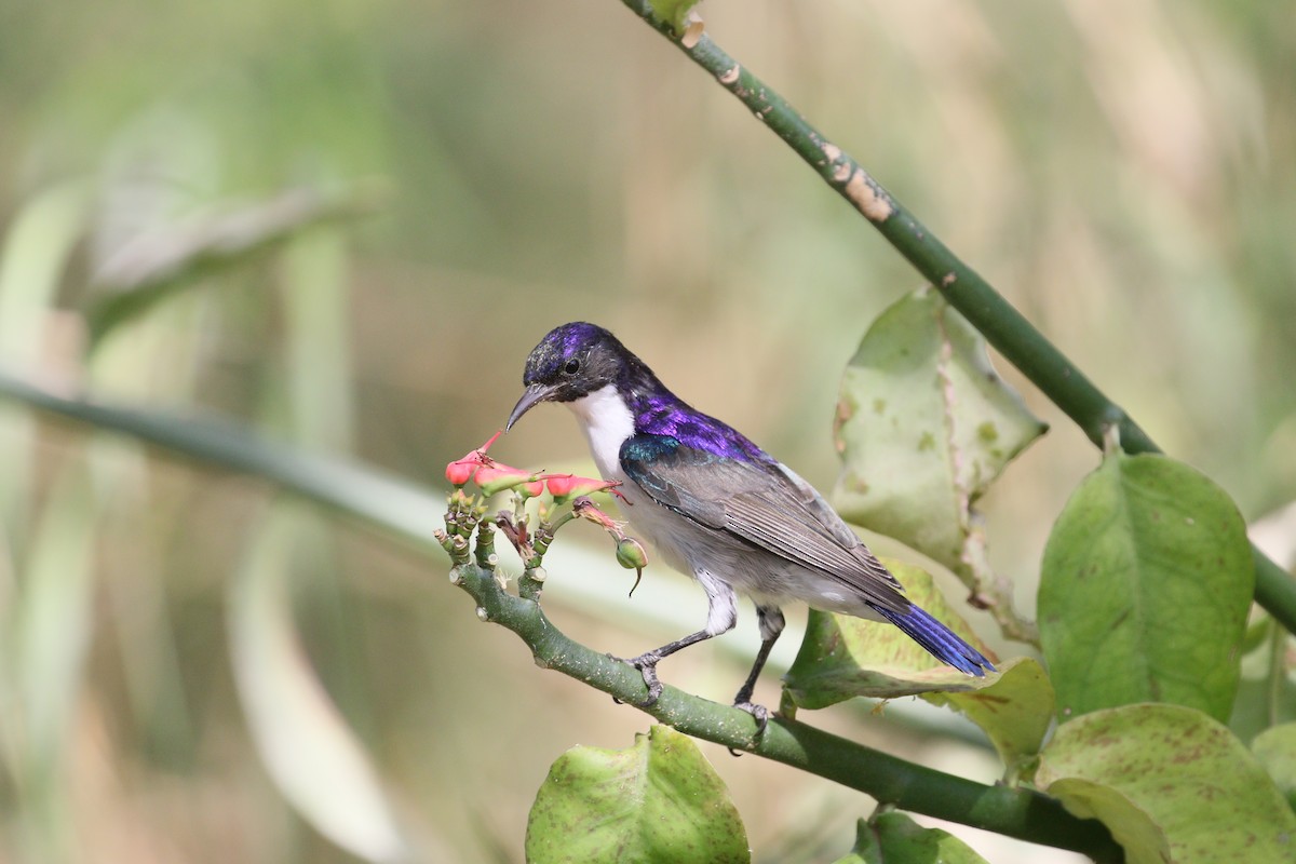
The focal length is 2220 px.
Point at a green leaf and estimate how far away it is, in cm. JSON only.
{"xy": [926, 429], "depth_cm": 48.4}
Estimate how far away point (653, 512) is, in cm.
58.8
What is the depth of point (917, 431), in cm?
48.4
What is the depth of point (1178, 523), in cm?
45.7
